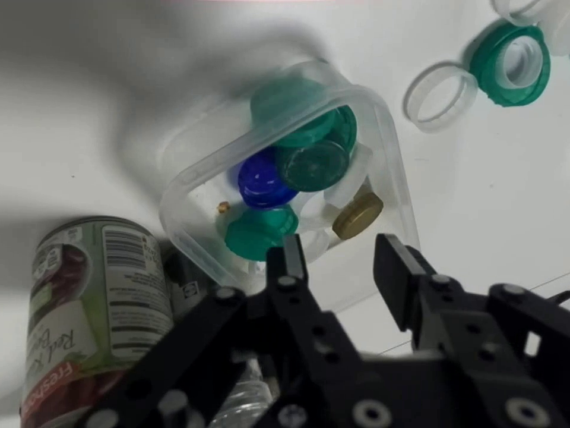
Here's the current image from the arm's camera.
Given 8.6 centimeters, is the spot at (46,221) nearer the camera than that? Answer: No.
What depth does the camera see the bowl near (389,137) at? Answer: Approx. 25.2 centimeters.
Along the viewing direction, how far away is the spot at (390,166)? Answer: Approx. 27.4 centimeters.
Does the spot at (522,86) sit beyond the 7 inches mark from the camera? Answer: Yes.
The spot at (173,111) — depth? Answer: Approx. 19.5 centimeters.
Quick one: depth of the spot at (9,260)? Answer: Approx. 22.4 centimeters.
